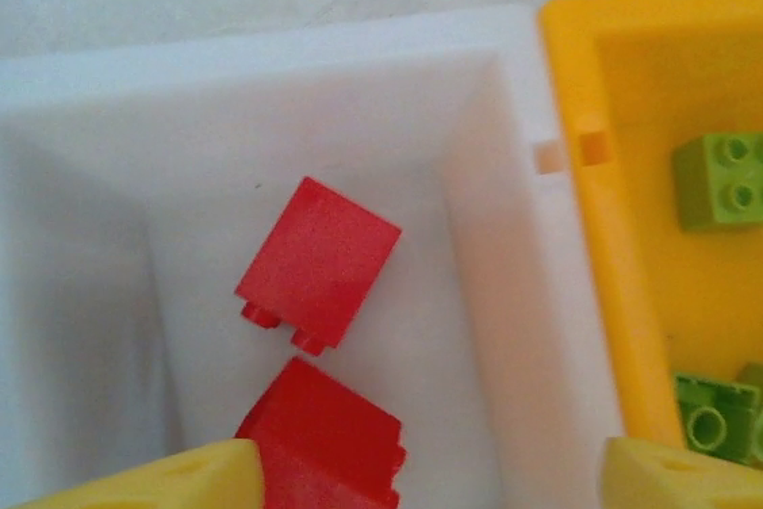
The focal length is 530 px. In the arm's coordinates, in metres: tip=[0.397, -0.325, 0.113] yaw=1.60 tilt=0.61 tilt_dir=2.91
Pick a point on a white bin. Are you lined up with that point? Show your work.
White bin: at (154, 161)
Spot straight below the gripper: (391, 417)
Gap right in the image ≈ -0.063 m
Gap up in the image ≈ 0.068 m
Image right, in the arm's axes = (cos(yaw), sin(yaw)) = (cos(1.60), sin(1.60)) = (-0.029, 1.000)
Image up, in the arm's axes = (-sin(yaw), cos(yaw)) = (-1.000, -0.029)
Move = gap right · image right + gap up · image up = -0.063 · (-0.029, 1.000) + 0.068 · (-1.000, -0.029) = (-0.066, -0.065) m
Goal = tip + move = (0.397, -0.325) + (-0.066, -0.065) = (0.331, -0.390) m
Distance to move = √((-0.066)² + (-0.065)²) = 0.093 m
Lined up (within 0.02 m)? 0.093 ≥ 0.02, so no
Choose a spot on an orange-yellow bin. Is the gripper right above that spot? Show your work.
Orange-yellow bin: at (659, 68)
Spot straight below the gripper: (391, 417)
Gap right in the image ≈ 0.065 m
Gap up in the image ≈ 0.090 m
Image right, in the arm's axes = (cos(yaw), sin(yaw)) = (cos(1.60), sin(1.60)) = (-0.029, 1.000)
Image up, in the arm's axes = (-sin(yaw), cos(yaw)) = (-1.000, -0.029)
Move = gap right · image right + gap up · image up = 0.065 · (-0.029, 1.000) + 0.090 · (-1.000, -0.029) = (-0.092, 0.062) m
Goal = tip + move = (0.397, -0.325) + (-0.092, 0.062) = (0.305, -0.263) m
Distance to move = √((-0.092)² + 0.062²) = 0.111 m
Lined up (within 0.02 m)? 0.111 ≥ 0.02, so no
